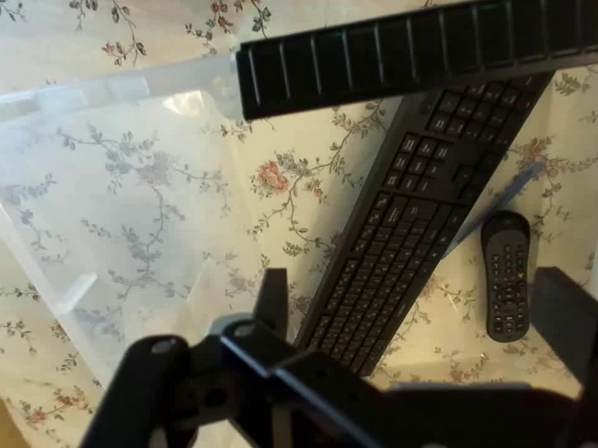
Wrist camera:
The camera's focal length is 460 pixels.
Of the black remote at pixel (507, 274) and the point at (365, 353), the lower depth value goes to the black remote at pixel (507, 274).
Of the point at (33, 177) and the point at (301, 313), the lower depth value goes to the point at (33, 177).
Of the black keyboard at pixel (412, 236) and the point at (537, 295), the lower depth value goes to the point at (537, 295).
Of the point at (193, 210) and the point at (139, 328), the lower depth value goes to the point at (193, 210).
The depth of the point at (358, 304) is 52.9 cm.
